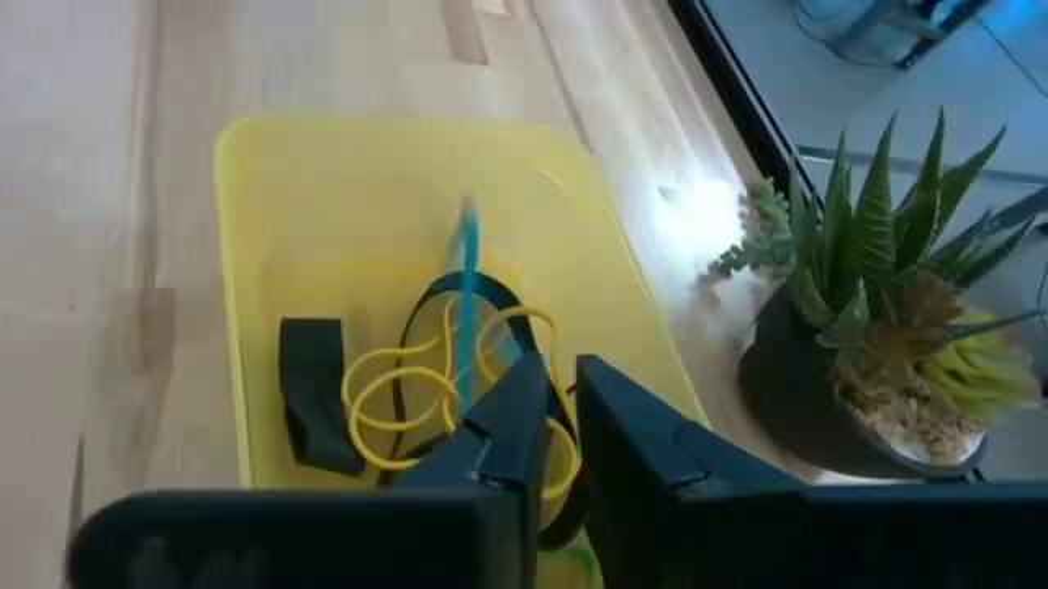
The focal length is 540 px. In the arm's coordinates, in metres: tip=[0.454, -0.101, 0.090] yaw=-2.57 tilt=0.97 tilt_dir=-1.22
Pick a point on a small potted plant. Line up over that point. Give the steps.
Small potted plant: at (881, 368)
Spot straight below the gripper: (461, 490)
Offset right in the picture: about 0.135 m
Offset up in the picture: about 0.038 m
Picture right, in the arm's axes = (cos(yaw), sin(yaw)) = (cos(-2.57), sin(-2.57)) = (-0.841, -0.541)
Picture up, in the arm's axes = (-sin(yaw), cos(yaw)) = (0.541, -0.841)
Move = offset right * picture right + offset up * picture up = 0.135 * (-0.841, -0.541) + 0.038 * (0.541, -0.841) = (-0.093, -0.105) m
Target = tip + move = (0.454, -0.101) + (-0.093, -0.105) = (0.361, -0.206) m
Distance to move = sqrt((-0.093)^2 + (-0.105)^2) = 0.140 m
Lined up before the move (within 0.02 m)? 0.140 >= 0.02, so no
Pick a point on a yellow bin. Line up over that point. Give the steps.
Yellow bin: at (344, 187)
Spot straight below the gripper: (461, 490)
Offset right in the picture: about -0.059 m
Offset up in the picture: about 0.090 m
Picture right, in the arm's axes = (cos(yaw), sin(yaw)) = (cos(-2.57), sin(-2.57)) = (-0.841, -0.541)
Picture up, in the arm's axes = (-sin(yaw), cos(yaw)) = (0.541, -0.841)
Move = offset right * picture right + offset up * picture up = -0.059 * (-0.841, -0.541) + 0.090 * (0.541, -0.841) = (0.098, -0.044) m
Target = tip + move = (0.454, -0.101) + (0.098, -0.044) = (0.552, -0.145) m
Distance to move = sqrt(0.098^2 + (-0.044)^2) = 0.107 m
Lined up before the move (within 0.02 m)? 0.107 >= 0.02, so no
